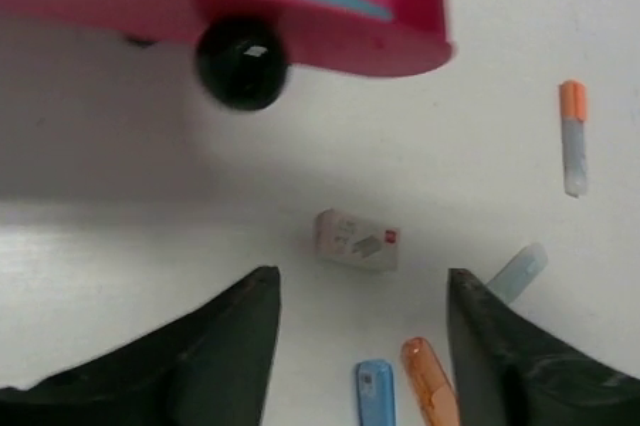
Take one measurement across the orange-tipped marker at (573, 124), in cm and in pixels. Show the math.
Real size ≈ 11.9 cm
Opposite edges: (573, 80), (573, 196)
Size in pixels = 196 − 80 = 116 px
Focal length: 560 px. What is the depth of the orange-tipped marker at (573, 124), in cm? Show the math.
Depth = focal length × real size / size in pixels = 560 × 11.9 / 116 = 57.4 cm
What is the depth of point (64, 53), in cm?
28.0
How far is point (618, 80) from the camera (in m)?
0.651
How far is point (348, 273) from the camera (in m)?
0.363
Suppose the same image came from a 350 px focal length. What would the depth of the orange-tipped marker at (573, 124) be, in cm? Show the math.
Depth = focal length × real size / size in pixels = 350 × 11.9 / 116 = 35.9 cm
